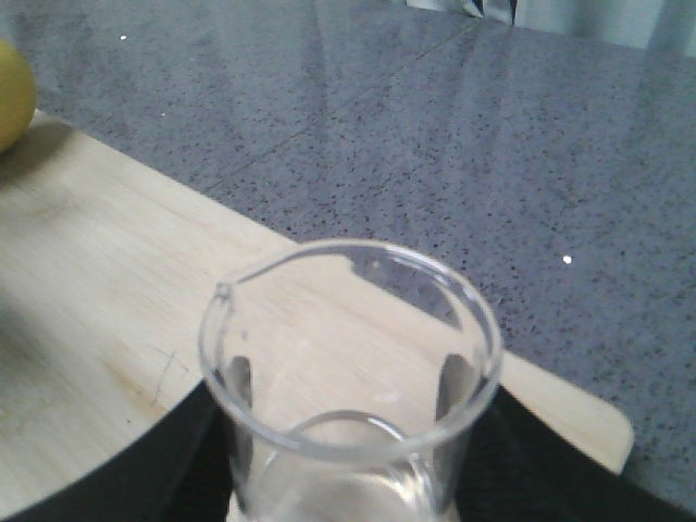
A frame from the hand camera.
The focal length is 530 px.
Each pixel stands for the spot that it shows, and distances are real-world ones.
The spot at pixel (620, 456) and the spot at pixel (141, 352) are 14.9 cm apart.
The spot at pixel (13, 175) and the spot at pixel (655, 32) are 44.5 cm apart.
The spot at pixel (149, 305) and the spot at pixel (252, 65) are 27.2 cm apart.
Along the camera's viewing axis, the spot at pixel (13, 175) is 27.2 cm out.
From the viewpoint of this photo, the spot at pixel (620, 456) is 14.5 cm away.
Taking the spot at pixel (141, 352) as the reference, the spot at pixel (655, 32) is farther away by 22.9 cm.
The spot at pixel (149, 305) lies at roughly 19.8 cm from the camera.
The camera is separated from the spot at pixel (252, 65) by 41.6 cm.
